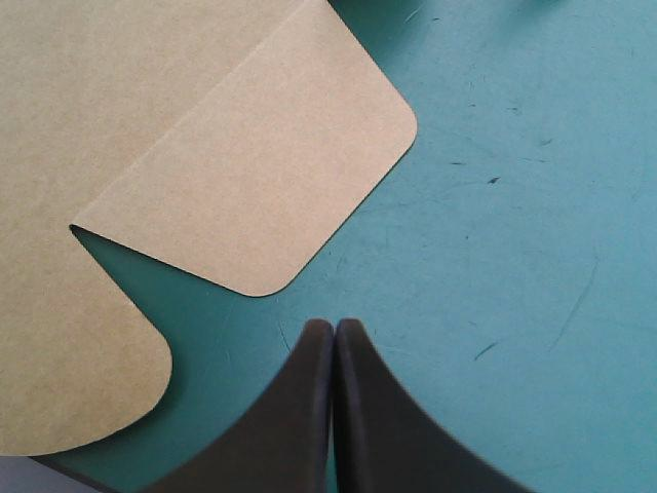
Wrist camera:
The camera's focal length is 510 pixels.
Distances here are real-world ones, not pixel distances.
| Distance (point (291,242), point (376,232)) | 4.0 centimeters |
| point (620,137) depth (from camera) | 24.6 centimeters |
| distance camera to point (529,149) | 24.6 centimeters |
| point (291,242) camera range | 23.4 centimeters |
